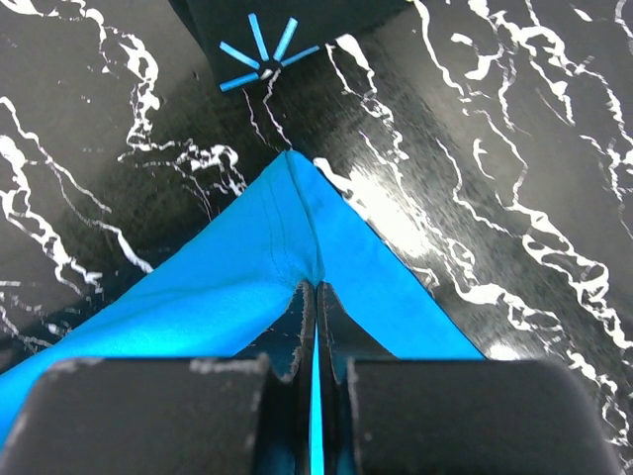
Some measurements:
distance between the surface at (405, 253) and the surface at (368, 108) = 100 millimeters.
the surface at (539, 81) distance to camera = 232 millimeters.
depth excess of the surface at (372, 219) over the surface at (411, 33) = 37 millimeters.
